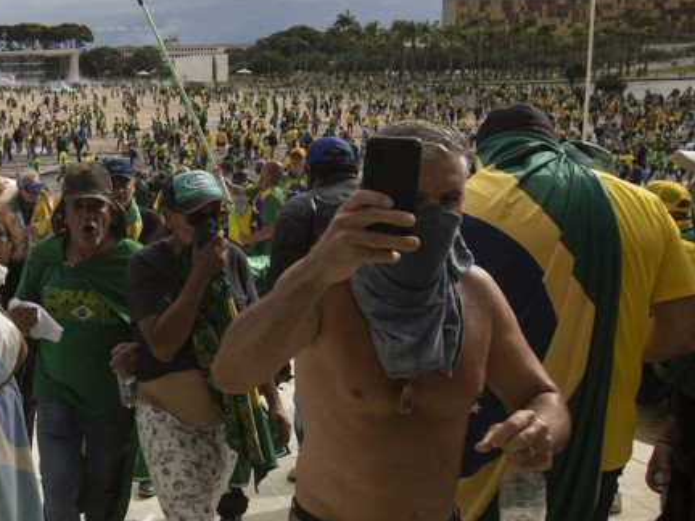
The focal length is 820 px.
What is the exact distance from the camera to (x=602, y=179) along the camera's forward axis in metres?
2.26

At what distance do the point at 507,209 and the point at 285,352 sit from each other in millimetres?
914

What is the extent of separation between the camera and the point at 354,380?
160cm

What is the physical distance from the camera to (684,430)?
8.25ft

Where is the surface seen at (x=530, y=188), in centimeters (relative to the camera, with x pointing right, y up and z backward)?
(47, 19, -220)

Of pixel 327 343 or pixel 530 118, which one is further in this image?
pixel 530 118

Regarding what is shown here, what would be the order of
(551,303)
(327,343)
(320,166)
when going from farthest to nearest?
(320,166)
(551,303)
(327,343)

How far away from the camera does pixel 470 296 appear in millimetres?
1720

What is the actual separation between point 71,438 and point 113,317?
483 mm

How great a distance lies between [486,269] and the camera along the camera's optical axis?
7.15 feet

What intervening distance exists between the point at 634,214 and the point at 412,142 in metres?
1.16

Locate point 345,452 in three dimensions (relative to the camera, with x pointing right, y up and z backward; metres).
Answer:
(-0.01, -0.39, -1.67)

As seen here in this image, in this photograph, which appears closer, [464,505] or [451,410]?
[451,410]

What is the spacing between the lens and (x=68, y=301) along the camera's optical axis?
9.69 feet

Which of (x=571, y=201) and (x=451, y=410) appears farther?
(x=571, y=201)

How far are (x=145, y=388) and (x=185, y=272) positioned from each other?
43cm

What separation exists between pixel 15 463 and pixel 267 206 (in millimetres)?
3917

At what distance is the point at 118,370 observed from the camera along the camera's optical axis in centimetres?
277

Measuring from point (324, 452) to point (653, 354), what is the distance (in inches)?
40.7

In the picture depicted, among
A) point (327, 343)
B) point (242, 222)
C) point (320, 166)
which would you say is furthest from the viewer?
point (242, 222)

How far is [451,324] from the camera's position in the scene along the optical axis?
5.13ft

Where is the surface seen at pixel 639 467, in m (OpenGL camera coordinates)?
(1.45, -1.03, -4.31)

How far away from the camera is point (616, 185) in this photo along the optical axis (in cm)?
225
